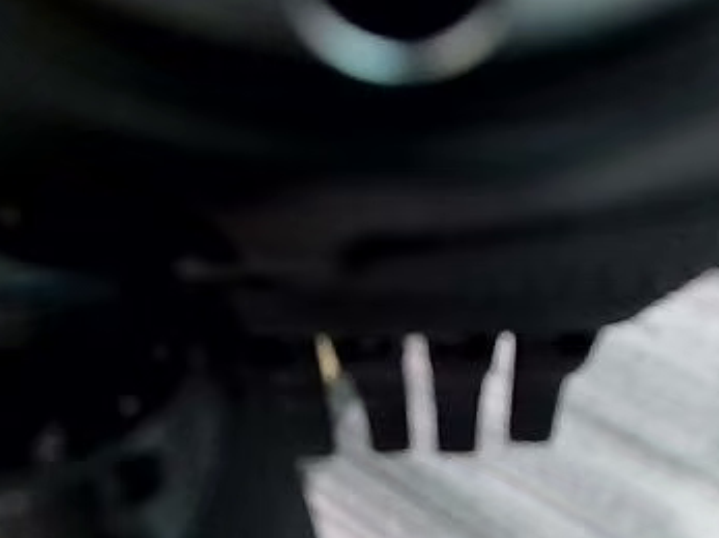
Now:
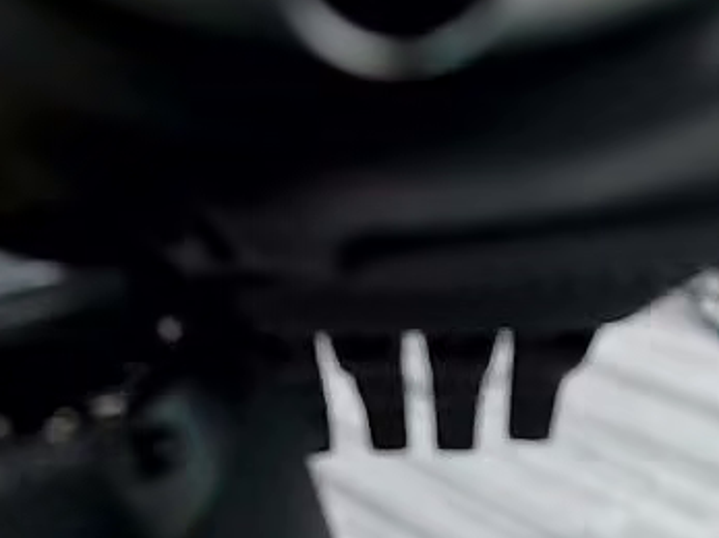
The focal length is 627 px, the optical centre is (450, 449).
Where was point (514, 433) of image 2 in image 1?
on the gripper
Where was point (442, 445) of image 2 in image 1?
on the gripper
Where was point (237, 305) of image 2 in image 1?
on the gripper
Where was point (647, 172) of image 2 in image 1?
on the gripper
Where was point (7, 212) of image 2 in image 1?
on the gripper
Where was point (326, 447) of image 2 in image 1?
on the gripper
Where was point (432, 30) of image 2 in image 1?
on the gripper
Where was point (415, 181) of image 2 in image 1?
on the gripper
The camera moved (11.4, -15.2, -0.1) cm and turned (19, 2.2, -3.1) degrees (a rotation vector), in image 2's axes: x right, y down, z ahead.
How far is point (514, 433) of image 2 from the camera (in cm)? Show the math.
Match in image 1: it moves with the camera, so can't triangulate
Depth by eye ≈ 13.1 cm
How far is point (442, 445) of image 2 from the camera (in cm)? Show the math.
Match in image 1: it moves with the camera, so can't triangulate
Depth by eye ≈ 12.7 cm
